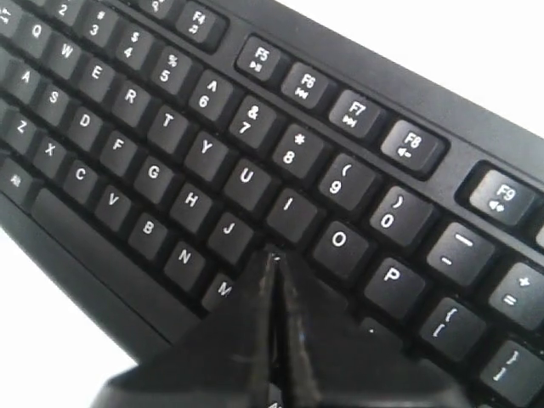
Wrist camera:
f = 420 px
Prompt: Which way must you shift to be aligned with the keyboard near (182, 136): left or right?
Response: Left

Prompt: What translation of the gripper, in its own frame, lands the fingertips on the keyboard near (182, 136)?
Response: Left 34 millimetres, then up 37 millimetres, then forward 51 millimetres

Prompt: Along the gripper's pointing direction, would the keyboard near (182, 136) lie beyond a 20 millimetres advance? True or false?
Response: True

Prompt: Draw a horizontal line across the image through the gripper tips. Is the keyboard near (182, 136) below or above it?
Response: Above

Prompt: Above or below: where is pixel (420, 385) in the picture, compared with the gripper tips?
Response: Below

